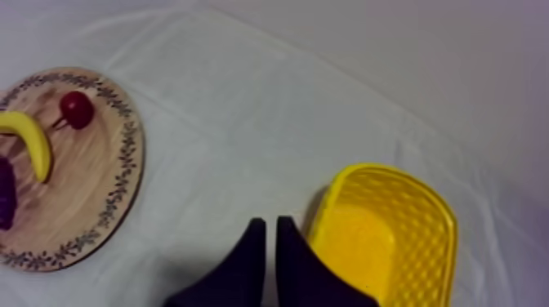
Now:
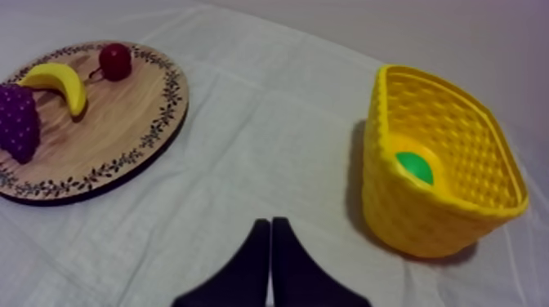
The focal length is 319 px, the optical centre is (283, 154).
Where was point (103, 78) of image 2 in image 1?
[67, 124]
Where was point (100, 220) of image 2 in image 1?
[72, 291]
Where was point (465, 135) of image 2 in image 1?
[425, 229]
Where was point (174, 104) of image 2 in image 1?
[128, 172]
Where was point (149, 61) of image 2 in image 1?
[110, 104]
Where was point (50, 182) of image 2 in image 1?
[29, 254]
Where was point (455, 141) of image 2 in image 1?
[414, 229]
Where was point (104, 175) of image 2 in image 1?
[70, 253]
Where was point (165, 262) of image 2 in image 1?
out of view
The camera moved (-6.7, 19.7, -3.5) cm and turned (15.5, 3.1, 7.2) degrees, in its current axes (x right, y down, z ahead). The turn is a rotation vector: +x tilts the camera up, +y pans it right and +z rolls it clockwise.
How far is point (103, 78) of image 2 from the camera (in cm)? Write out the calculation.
Same point in image 1: (67, 124)
Lens distortion: too large to triangulate
Depth ≈ 37.8 cm
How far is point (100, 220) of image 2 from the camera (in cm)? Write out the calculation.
Same point in image 1: (72, 291)
Lens distortion: too large to triangulate
Depth ≈ 24.8 cm
